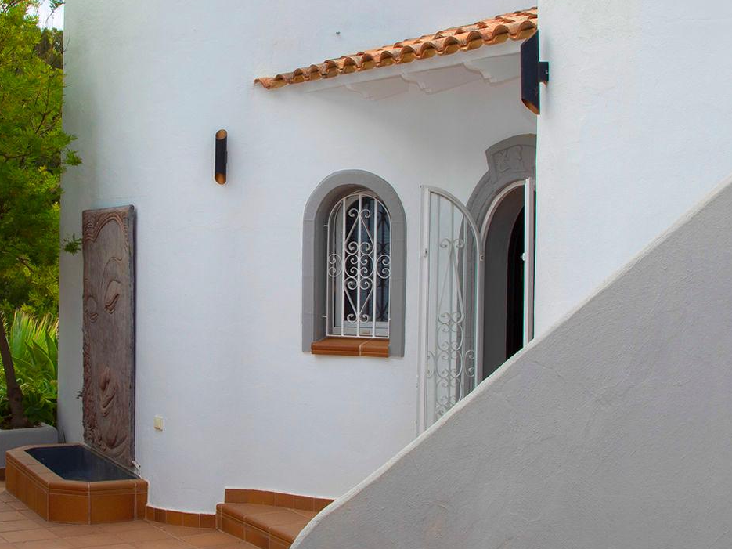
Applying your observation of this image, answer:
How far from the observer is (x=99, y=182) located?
34.5 feet

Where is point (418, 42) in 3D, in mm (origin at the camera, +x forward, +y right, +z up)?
(7629, 357, 1602)

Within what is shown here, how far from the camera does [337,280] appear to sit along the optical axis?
9.21 m

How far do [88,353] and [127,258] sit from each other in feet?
4.36

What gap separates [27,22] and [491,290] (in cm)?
540

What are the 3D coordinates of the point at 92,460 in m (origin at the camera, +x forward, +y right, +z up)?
(10.49, -2.62, -1.78)

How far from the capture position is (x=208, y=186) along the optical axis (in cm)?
932

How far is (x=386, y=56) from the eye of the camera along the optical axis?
7750 millimetres

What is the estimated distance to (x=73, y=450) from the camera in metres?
10.9

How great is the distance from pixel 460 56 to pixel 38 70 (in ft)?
16.6

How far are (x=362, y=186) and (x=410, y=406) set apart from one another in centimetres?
177

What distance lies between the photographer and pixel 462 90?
844 centimetres

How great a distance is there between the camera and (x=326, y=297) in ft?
30.3

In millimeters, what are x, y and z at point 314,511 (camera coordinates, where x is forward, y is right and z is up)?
(8943, -423, -1886)

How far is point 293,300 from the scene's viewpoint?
9.17m

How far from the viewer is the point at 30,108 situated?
10.4 m

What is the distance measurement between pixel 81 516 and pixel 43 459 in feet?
4.55

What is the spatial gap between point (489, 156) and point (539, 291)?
230 cm
